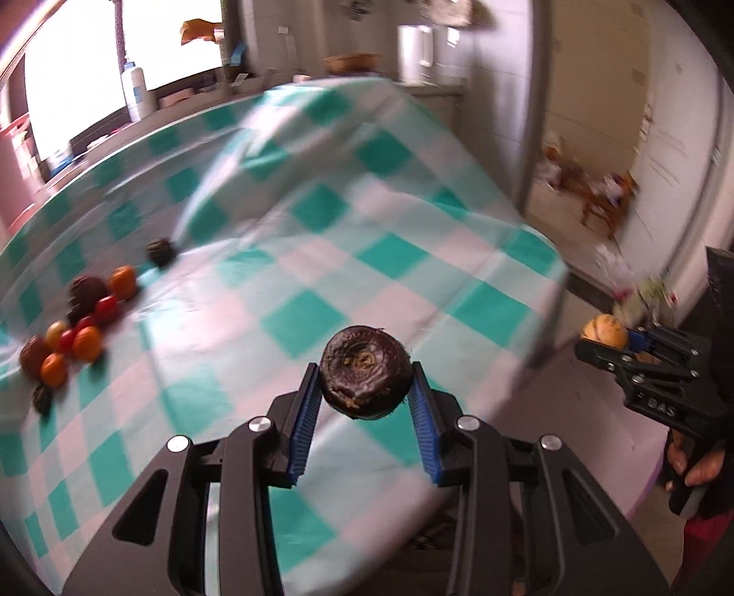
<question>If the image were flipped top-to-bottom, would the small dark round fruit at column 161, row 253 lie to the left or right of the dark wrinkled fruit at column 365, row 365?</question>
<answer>Left.</answer>
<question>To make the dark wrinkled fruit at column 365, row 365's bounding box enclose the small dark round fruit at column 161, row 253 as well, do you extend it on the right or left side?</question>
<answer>Left.</answer>
